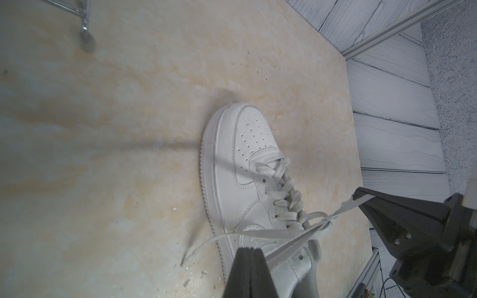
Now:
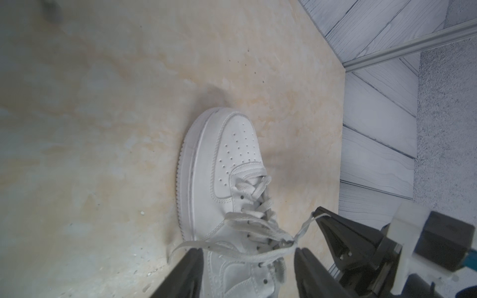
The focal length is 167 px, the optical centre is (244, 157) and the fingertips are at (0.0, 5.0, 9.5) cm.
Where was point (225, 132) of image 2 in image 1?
[239, 123]
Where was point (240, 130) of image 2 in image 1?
[253, 119]
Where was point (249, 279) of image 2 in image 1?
[285, 259]
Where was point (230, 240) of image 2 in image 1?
[258, 223]
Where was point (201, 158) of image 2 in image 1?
[220, 150]
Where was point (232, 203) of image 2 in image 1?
[255, 188]
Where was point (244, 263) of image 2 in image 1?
[276, 243]
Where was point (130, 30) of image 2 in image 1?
[146, 50]
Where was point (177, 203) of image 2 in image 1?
[203, 197]
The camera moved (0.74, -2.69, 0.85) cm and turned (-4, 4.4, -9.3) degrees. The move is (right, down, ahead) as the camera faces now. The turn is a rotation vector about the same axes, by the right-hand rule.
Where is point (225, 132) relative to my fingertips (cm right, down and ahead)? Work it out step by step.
In image 1: (239, 123)
Lens distortion: small
With the camera's turn undone = (239, 123) rotated by (4, -4.4, 9.3) degrees = (233, 109)
Disparity in y = 109 − 132 = -23 px
Pixels from centre = 109 − 157 = -48 px
Depth = (focal length × move down − pixels from centre × move ahead) ÷ disparity = (167 × (-2.69) − (-48) × 0.85) ÷ (-23) = (-449.23 − (-40.8)) ÷ (-23) = -408.43 ÷ (-23) = 17.8 cm
Right of the camera ≈ -2.0 cm
Down from the camera ≈ -2.5 cm
From the fingertips = (right, down, depth) − fingertips = (-2.0, -2.5, 17.8) − (0.0, 5.0, 9.5) = (-2.0, -7.5, 8.3) cm
Is that point where the fingertips would close? no
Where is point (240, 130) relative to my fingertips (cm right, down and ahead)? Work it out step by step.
In image 1: (253, 119)
Lens distortion: small
With the camera's turn undone = (253, 119) rotated by (4, -4.4, 9.3) degrees = (247, 108)
Disparity in y = 108 − 130 = -22 px
Pixels from centre = 108 − 157 = -49 px
Depth = (focal length × move down − pixels from centre × move ahead) ÷ disparity = (167 × (-2.69) − (-49) × 0.85) ÷ (-22) = (-449.23 − (-41.65)) ÷ (-22) = -407.58 ÷ (-22) = 18.5 cm
Right of the camera ≈ -0.4 cm
Down from the camera ≈ -2.8 cm
From the fingertips = (right, down, depth) − fingertips = (-0.4, -2.8, 18.5) − (0.0, 5.0, 9.5) = (-0.4, -7.8, 9.0) cm
Is that point where the fingertips would close? no
